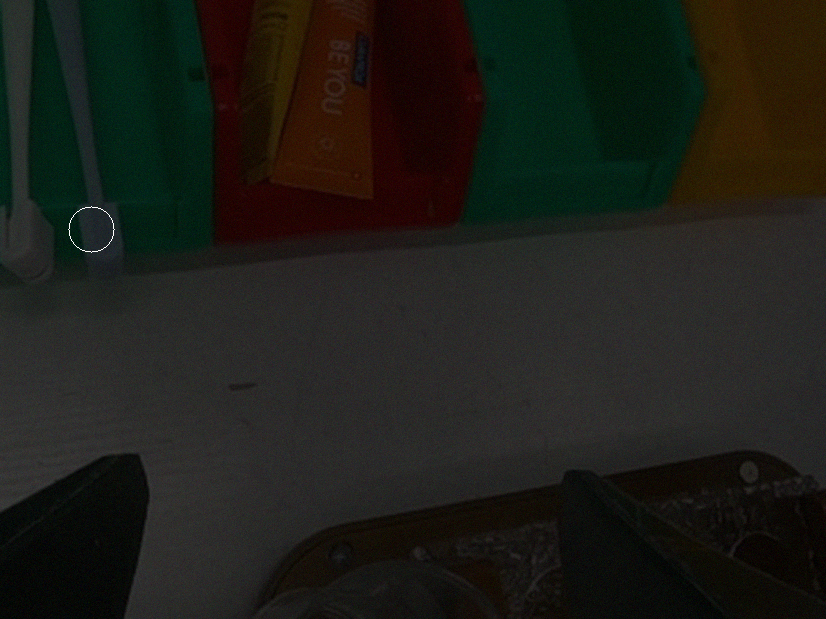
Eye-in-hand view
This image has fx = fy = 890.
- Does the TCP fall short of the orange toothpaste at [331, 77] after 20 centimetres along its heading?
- yes
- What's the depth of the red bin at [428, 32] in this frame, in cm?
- about 41.3 centimetres
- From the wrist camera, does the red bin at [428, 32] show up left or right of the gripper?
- right
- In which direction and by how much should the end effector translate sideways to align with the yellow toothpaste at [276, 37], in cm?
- 4.7 centimetres to the left
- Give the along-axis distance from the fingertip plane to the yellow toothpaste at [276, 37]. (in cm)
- about 30.6 centimetres
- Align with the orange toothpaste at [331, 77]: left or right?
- left
